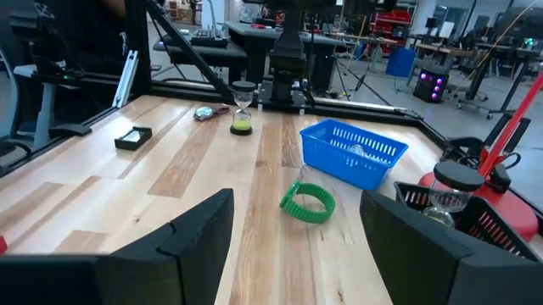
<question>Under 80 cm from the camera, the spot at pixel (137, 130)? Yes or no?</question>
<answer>yes</answer>
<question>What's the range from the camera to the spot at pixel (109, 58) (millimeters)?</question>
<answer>1065</answer>
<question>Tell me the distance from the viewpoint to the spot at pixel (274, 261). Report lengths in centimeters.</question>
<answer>28.6</answer>
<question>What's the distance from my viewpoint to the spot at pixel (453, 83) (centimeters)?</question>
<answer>484.9</answer>
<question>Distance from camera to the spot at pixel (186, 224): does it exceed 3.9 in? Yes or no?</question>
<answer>no</answer>
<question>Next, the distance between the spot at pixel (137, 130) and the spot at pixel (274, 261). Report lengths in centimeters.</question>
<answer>35.6</answer>
